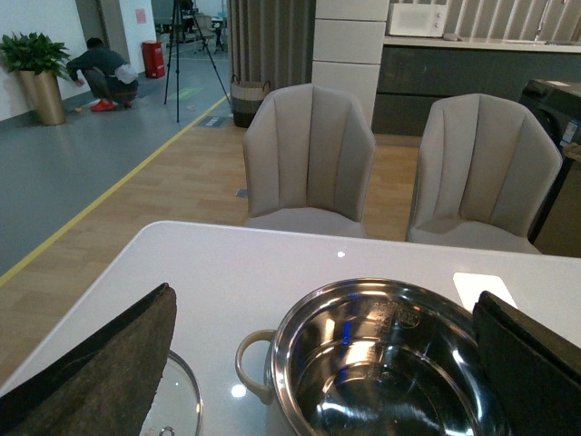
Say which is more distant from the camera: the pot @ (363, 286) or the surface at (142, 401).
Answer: The pot @ (363, 286).
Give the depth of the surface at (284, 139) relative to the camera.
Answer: 1374 millimeters.
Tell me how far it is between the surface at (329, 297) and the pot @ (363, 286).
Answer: 45 millimeters.
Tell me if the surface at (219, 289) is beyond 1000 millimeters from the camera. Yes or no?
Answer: No.
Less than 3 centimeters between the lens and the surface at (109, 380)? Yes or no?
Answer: No.
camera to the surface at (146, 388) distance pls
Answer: 85 millimeters.
